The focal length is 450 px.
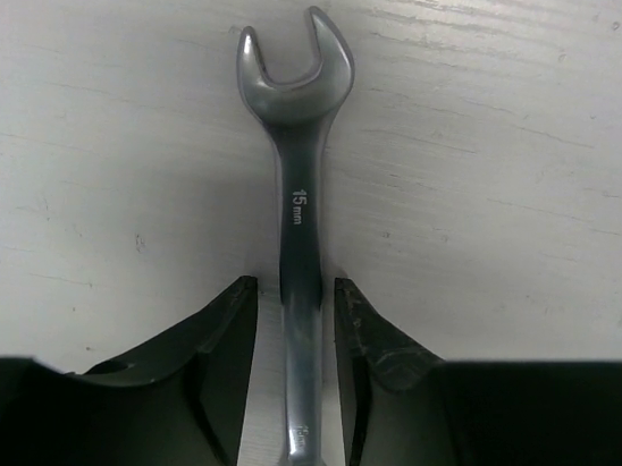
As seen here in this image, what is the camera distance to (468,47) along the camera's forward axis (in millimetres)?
115

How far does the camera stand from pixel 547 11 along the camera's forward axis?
11.1 cm

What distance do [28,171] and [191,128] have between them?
0.05 metres

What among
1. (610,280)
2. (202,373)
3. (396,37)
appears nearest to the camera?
(202,373)

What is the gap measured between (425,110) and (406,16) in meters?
0.03

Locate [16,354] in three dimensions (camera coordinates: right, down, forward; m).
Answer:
(-0.111, 0.046, 0.165)

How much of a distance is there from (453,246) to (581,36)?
0.216 ft

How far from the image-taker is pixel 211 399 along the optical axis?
7.9 cm

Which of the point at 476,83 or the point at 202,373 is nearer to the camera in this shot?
the point at 202,373

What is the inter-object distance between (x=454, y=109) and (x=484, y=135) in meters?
0.01

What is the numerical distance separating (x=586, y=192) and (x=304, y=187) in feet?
0.28

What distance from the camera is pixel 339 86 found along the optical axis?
4.64 inches

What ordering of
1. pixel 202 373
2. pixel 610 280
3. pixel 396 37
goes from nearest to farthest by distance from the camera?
pixel 202 373 < pixel 396 37 < pixel 610 280

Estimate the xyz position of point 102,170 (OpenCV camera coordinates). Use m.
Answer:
(-0.062, -0.019, 0.133)

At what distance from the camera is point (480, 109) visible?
122 millimetres

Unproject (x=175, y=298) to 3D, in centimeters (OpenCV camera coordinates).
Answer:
(-4.6, 2.3, 15.2)

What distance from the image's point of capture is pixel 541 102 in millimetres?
121

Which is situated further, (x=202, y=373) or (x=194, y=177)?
(x=194, y=177)

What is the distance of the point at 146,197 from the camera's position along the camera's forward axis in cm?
13.6

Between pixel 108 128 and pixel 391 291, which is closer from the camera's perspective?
pixel 108 128

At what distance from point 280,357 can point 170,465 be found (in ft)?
0.33

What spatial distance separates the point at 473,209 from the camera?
13.5cm

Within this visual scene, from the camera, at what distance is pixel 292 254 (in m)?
0.14
